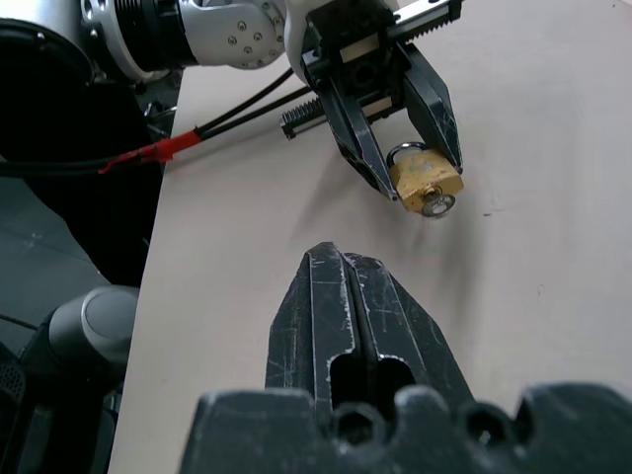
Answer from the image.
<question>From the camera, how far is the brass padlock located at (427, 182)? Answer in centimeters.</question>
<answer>15.1 cm</answer>
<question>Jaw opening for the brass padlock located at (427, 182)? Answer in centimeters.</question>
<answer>2.4 cm</answer>
